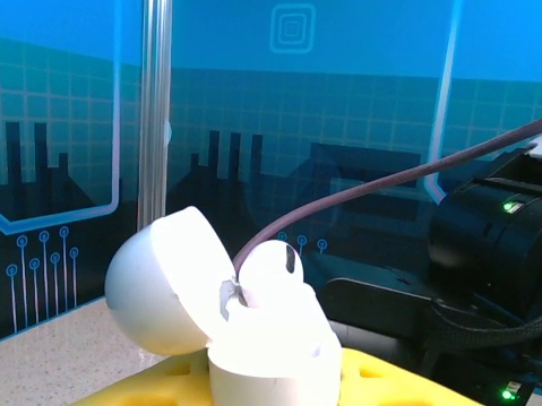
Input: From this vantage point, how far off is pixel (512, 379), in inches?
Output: 7.2 in
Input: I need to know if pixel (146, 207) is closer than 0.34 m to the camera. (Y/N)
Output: N
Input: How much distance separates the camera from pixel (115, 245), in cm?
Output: 81.0 cm
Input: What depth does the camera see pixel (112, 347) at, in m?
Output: 0.602 m
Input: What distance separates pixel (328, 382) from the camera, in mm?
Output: 63 mm
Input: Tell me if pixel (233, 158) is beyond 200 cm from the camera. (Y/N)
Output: N
